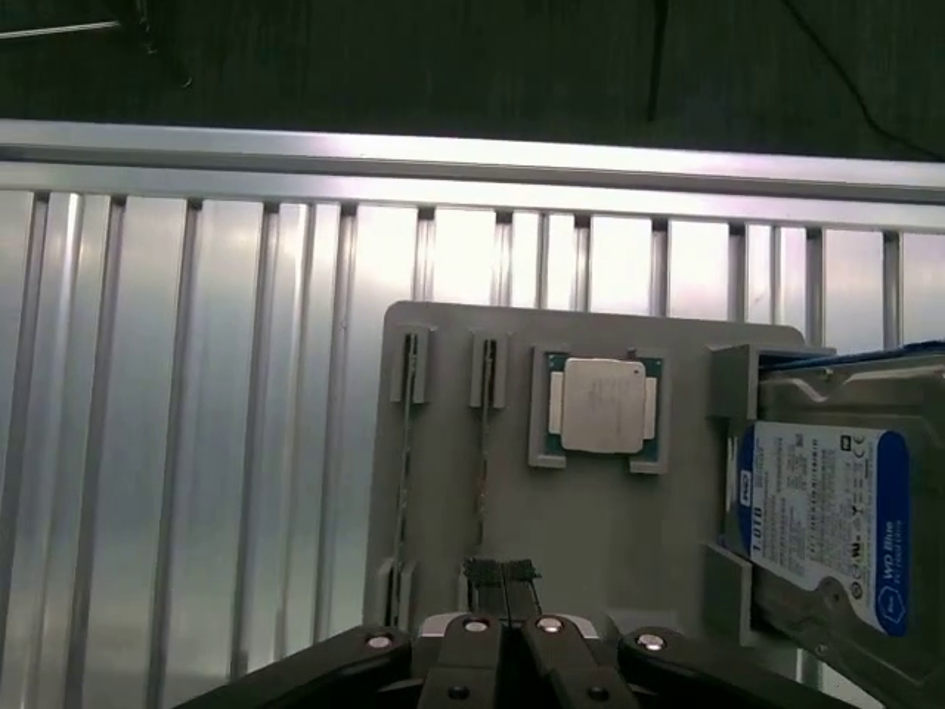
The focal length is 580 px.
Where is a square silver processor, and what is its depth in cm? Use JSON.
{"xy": [606, 390], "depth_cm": 26.7}
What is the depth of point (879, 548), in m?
0.170
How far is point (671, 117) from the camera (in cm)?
117.1
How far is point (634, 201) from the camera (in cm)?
29.6
